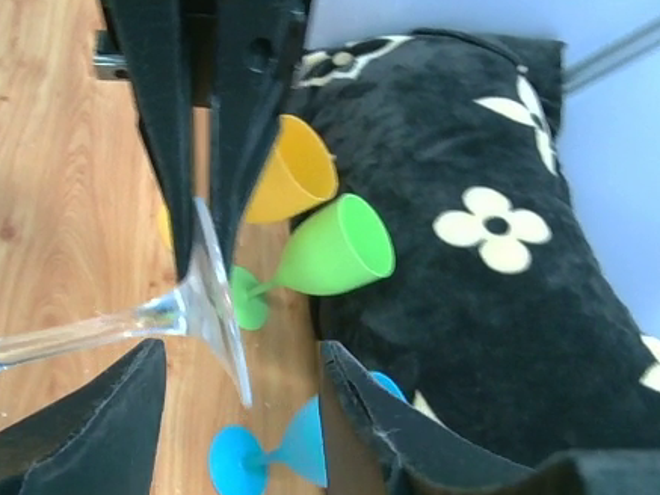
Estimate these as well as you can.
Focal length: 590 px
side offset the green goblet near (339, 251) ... 7 cm right
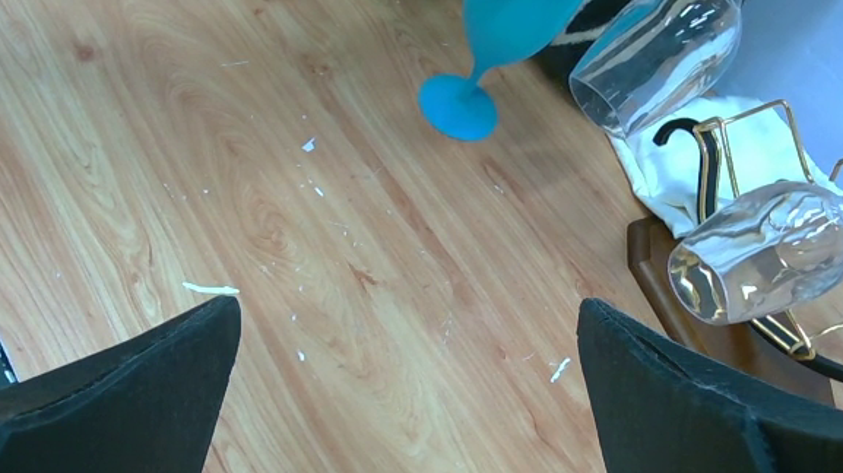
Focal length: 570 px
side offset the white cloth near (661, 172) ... 22 cm right
